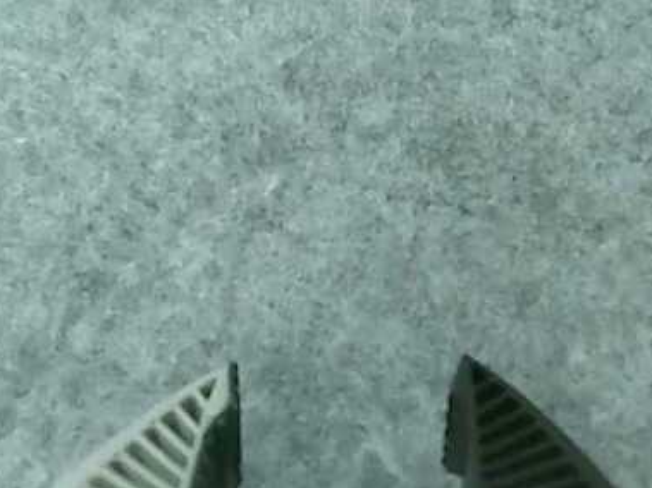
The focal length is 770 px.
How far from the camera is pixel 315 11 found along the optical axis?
16.3 cm

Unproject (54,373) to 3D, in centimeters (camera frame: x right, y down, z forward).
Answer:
(-5.0, 2.4, 14.0)

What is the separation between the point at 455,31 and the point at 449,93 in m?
0.014

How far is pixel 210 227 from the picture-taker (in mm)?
151

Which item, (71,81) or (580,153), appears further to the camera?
(580,153)

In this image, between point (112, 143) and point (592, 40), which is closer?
point (112, 143)

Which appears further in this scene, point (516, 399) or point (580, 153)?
point (580, 153)

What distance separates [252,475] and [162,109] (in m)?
0.073

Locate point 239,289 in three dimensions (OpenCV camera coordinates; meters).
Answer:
(-0.017, 0.009, 0.150)

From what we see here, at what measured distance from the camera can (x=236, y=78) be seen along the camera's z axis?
15.6 cm

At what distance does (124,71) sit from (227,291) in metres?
0.048

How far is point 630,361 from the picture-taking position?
167 millimetres

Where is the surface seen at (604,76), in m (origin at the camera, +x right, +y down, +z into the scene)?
(0.062, -0.037, 0.177)

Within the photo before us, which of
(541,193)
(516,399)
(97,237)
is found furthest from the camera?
(541,193)

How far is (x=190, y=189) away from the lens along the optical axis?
5.94 inches

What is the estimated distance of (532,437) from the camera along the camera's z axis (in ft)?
0.345

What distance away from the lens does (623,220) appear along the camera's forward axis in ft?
0.564

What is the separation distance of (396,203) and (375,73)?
0.092 ft

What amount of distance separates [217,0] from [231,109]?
2.3 centimetres

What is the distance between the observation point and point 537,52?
17.4 centimetres

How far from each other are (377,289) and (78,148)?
0.211 feet

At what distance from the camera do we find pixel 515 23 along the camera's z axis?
6.83 inches

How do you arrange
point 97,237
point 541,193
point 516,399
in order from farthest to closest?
point 541,193, point 97,237, point 516,399
